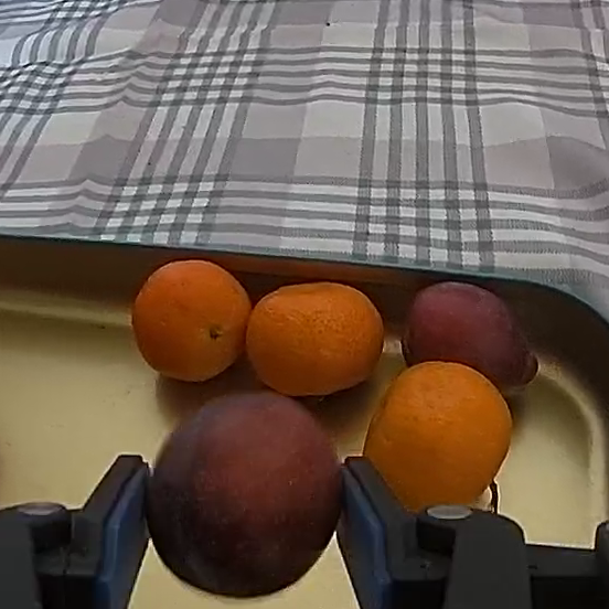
Prompt: 62 mm: is the plum seen at [247, 483] wider than that? Answer yes or no.
Response: No.

Prompt: how far is the orange seen at [444, 428] from the plum seen at [247, 483] in real life
[millimeters] No need to be exact.
Response: 101 mm.

Prompt: The orange seen at [444, 428] and the plum seen at [247, 483]: which one is nearer to the camera?
Response: The plum.

